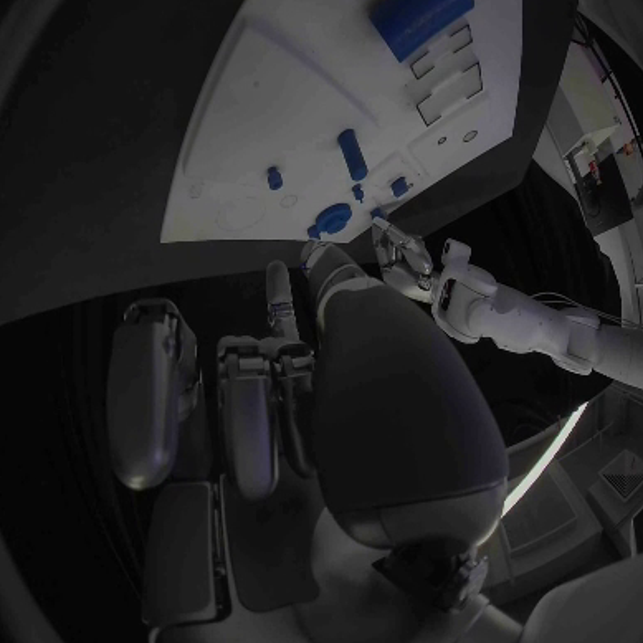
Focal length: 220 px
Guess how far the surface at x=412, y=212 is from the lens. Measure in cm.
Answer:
47.2 centimeters
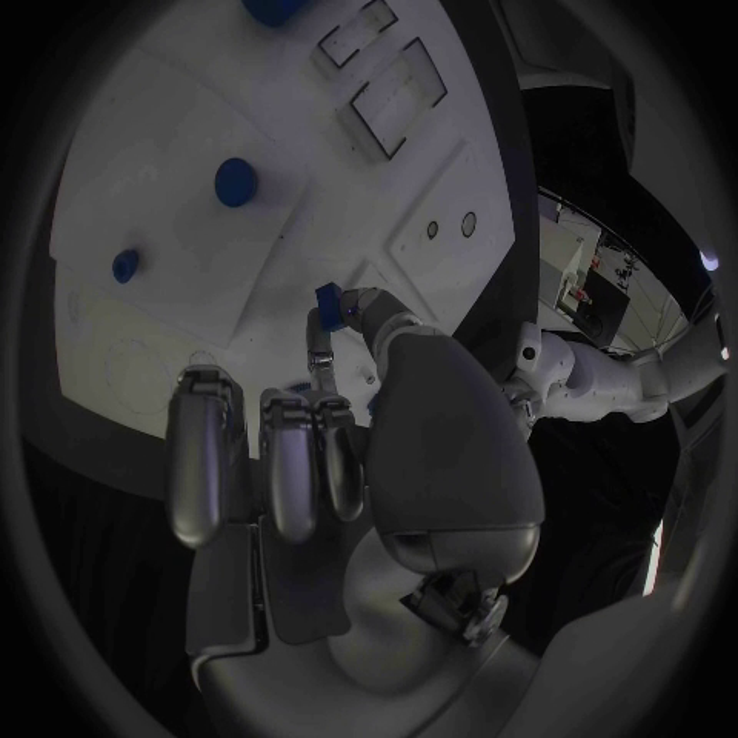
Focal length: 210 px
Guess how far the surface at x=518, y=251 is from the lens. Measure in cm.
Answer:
25.4 centimeters
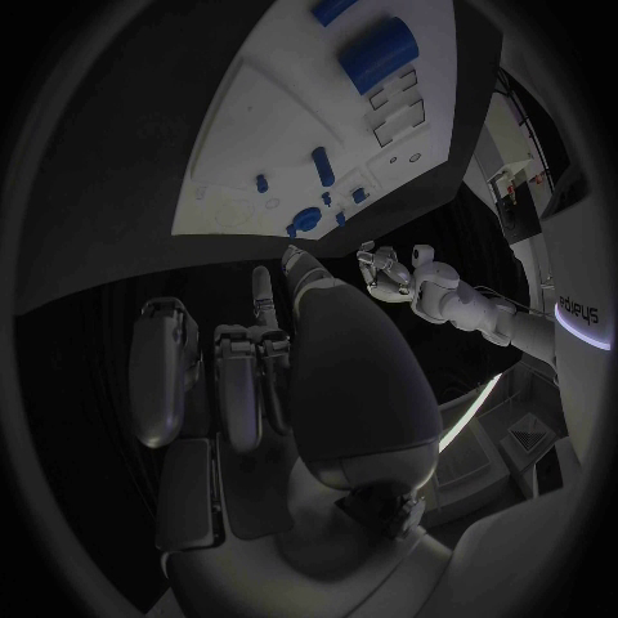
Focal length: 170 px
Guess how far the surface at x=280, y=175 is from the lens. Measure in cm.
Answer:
19.1 centimeters
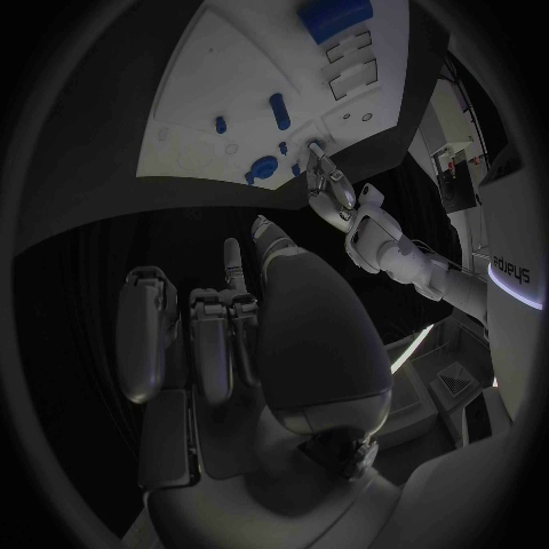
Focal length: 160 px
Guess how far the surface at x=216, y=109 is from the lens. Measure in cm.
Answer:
13.4 centimeters
